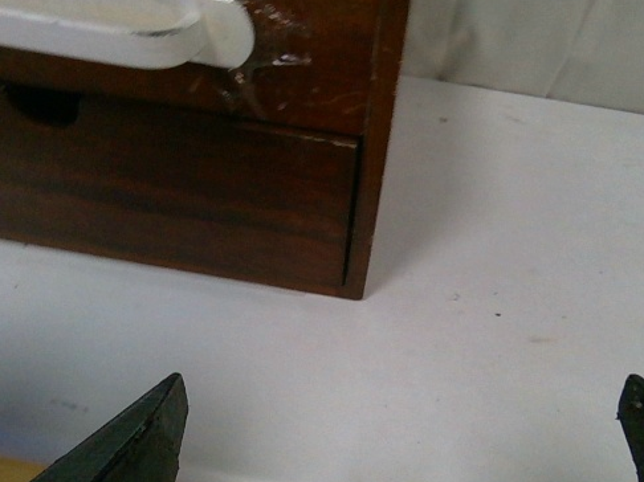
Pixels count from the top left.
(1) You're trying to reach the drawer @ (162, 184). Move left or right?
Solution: left
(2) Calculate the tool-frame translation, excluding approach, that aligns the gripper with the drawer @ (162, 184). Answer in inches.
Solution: 4.4 in left / 1.3 in down
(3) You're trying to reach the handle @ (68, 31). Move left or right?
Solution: left
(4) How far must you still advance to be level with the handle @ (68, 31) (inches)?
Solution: 5.7 in
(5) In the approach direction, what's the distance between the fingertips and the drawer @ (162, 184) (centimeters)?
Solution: 19.7 cm
